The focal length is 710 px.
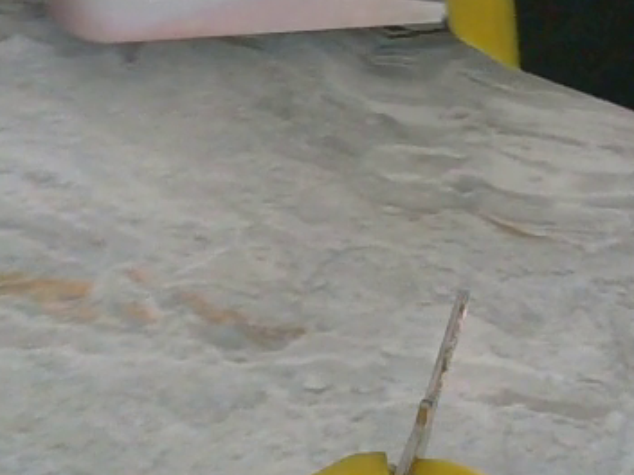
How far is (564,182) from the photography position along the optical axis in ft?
0.80

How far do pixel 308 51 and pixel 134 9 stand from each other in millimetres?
65

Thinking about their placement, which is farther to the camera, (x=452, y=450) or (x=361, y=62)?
(x=361, y=62)

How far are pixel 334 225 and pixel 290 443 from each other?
6.2cm

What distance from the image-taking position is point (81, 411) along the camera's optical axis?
16.6cm

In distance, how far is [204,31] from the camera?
0.19m

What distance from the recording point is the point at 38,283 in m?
0.17

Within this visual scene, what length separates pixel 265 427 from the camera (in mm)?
178

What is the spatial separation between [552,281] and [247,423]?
0.11 m

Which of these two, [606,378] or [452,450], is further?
[606,378]

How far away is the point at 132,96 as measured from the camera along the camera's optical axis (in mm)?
198

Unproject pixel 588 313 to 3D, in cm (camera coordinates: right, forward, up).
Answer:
(9.0, 22.7, -2.5)

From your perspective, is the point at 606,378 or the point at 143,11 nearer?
the point at 143,11

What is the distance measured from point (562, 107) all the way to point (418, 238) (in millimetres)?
90

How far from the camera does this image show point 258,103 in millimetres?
211

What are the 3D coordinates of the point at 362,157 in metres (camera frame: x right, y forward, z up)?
(0.014, 0.218, 0.025)

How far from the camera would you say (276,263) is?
19.5 cm

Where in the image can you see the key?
[433, 380]
